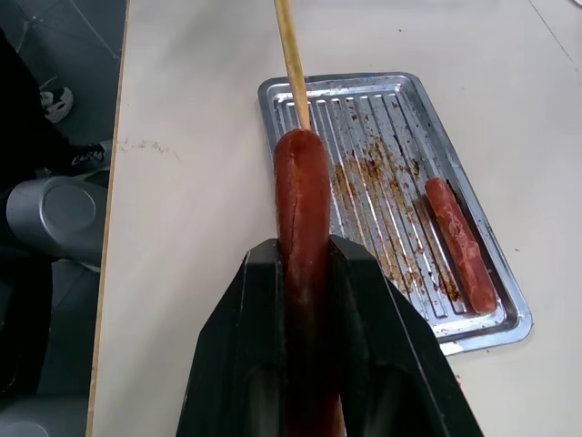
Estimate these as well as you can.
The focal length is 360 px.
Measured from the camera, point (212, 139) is 27.5 cm away.
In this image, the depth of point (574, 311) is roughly 21.3 cm.
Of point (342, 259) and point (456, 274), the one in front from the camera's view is point (342, 259).
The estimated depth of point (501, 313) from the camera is 21.3 cm.
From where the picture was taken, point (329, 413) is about 7.7 cm away.
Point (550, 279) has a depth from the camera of 22.2 cm.
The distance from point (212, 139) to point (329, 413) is 23.2 cm.
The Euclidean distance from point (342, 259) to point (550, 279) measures 21.2 cm.
